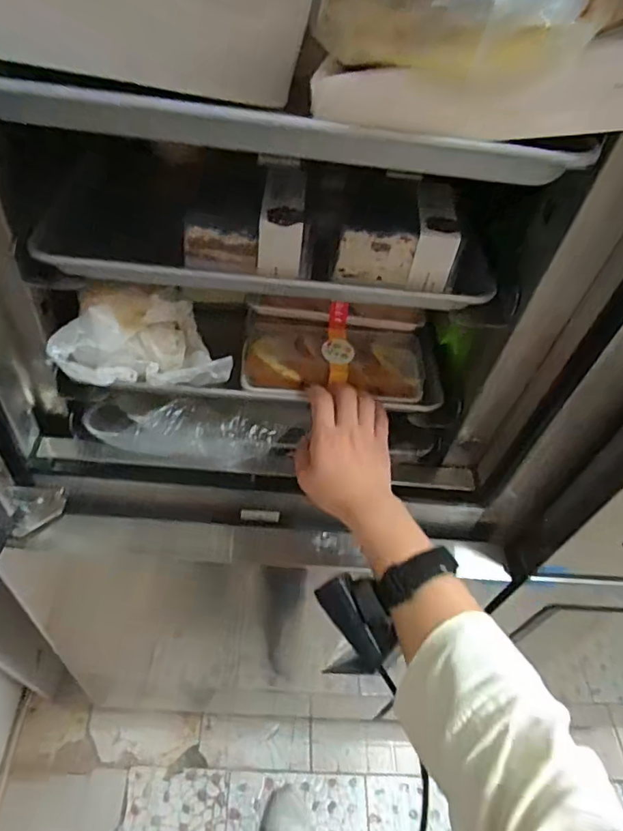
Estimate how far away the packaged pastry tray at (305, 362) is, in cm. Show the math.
Endpoints: (242, 350), (425, 373)
Real size ~ 19.9 cm
Size in pixels = sqrt((425 - 242)**2 + (373 - 350)**2) = 184 px
Focal length ~ 530 px
Depth = focal length * real size / size in pixels = 530 * 19.9 / 184 = 57.3 cm
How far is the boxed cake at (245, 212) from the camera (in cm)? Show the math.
Endpoints: (183, 222), (306, 222)
Real size ~ 10.8 cm
Size in pixels = 306 - 183 = 123 px
Depth = focal length * real size / size in pixels = 530 * 10.8 / 123 = 46.5 cm
